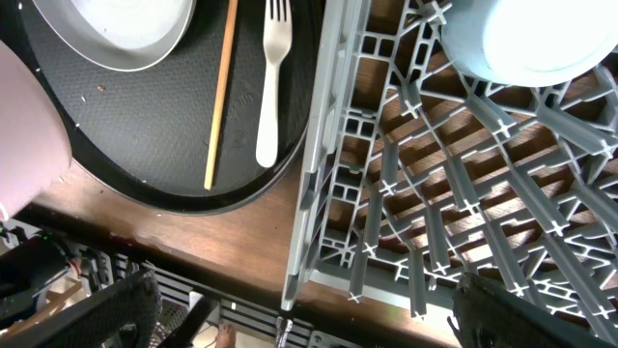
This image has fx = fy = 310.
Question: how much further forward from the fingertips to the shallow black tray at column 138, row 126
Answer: About 27.4 cm

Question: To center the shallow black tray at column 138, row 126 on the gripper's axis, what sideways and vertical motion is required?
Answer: 19.4 cm to the left, 2.8 cm down

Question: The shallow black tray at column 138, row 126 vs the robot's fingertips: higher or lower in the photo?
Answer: Higher

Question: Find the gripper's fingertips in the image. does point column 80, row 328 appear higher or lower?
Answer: Lower

